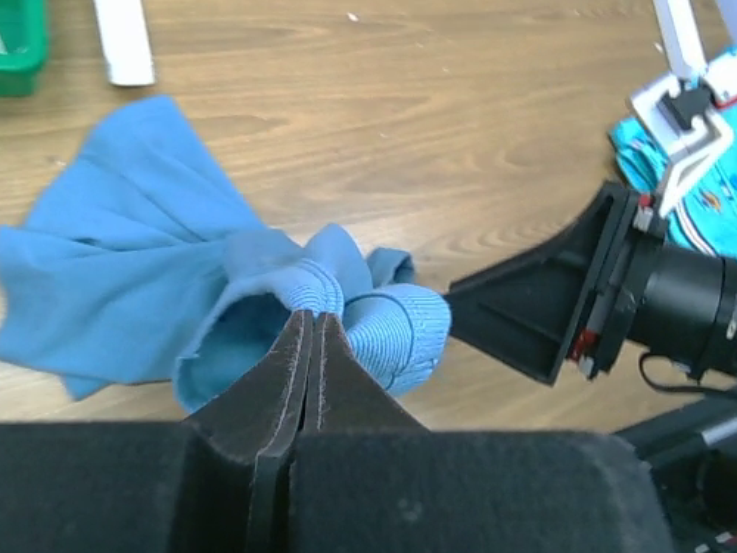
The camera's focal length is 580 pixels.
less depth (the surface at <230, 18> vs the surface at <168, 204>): The surface at <168, 204>
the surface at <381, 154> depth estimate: 49 cm
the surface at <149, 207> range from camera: 40 cm
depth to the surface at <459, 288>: 32 cm
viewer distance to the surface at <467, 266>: 49 cm
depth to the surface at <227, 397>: 9 cm
